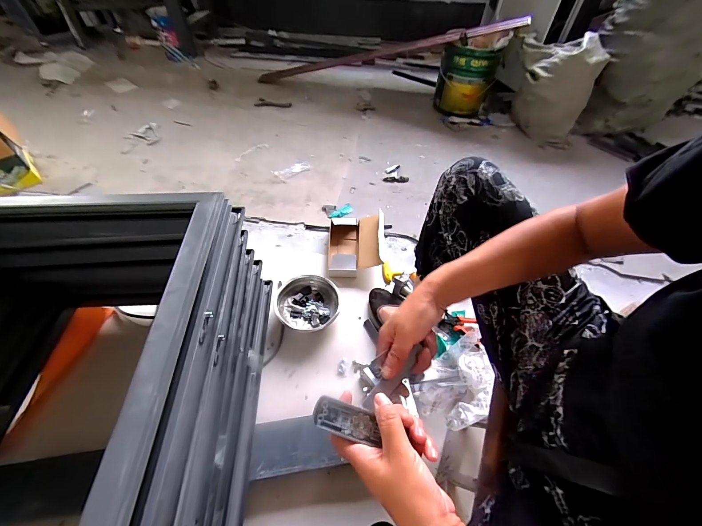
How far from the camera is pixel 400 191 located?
1.280 meters

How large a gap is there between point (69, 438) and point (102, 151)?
1293 millimetres

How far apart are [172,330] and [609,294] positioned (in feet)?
3.976

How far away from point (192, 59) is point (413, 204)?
6.568ft

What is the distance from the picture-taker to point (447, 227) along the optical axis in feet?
1.873

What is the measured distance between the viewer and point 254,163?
140.8cm

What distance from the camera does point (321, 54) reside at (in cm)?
225.8

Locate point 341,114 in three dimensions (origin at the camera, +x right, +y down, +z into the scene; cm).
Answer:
(-5.8, -85.7, 177.8)

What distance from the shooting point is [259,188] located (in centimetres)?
128.2

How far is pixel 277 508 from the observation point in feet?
2.039

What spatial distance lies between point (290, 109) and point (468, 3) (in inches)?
54.44

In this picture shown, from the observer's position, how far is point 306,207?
121.4 centimetres

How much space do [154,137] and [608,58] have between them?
2080mm

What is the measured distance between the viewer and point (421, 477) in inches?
10.51

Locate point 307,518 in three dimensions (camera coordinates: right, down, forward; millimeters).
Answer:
(-87, 510, 615)

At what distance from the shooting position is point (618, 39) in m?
1.267

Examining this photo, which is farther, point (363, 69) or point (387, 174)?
point (363, 69)

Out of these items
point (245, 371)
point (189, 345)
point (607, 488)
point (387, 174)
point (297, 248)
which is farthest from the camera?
point (387, 174)

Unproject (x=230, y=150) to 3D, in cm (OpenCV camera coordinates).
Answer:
(-56.6, -53.0, 145.0)

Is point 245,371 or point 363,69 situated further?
point 363,69

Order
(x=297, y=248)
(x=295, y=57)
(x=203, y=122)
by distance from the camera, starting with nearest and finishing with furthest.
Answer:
(x=297, y=248) < (x=203, y=122) < (x=295, y=57)

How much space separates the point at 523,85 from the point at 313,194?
4.144 ft

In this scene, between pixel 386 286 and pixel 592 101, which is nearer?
pixel 386 286
